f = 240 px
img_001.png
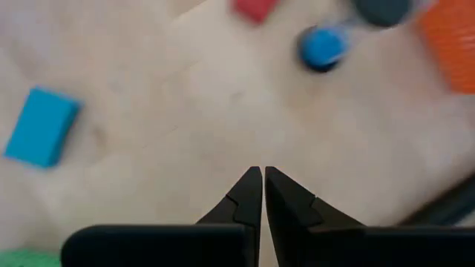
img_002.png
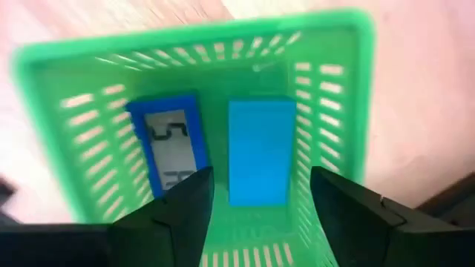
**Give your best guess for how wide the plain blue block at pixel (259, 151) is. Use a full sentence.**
To fit around the plain blue block at pixel (259, 151), the fingers should spread 1.3 in.

